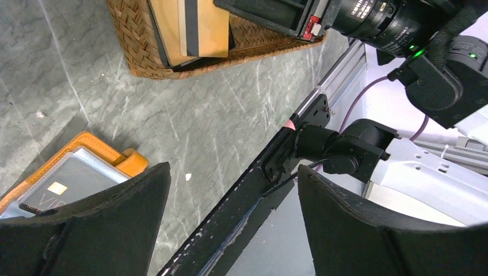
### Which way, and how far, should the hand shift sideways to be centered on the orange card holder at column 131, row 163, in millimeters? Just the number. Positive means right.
-96

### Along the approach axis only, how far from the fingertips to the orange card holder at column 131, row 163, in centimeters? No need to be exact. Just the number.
4

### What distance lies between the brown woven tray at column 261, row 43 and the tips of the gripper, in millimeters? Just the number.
235

